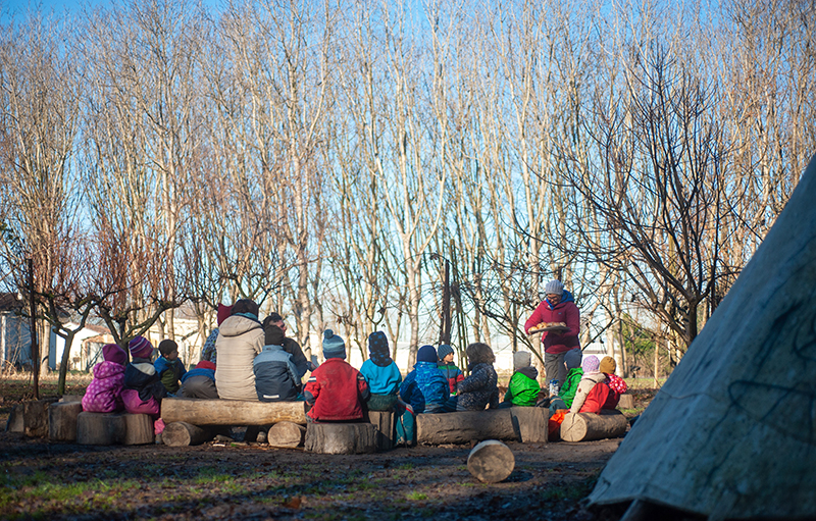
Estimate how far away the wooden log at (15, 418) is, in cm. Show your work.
Endpoints: (15, 404), (15, 432)
Real size ~ 35.5 cm
Size in the image = 432 - 404 = 28 px
Focal length ~ 680 px
Depth = focal length * real size / size in the image = 680 * 35.5 / 28 = 862.1 cm
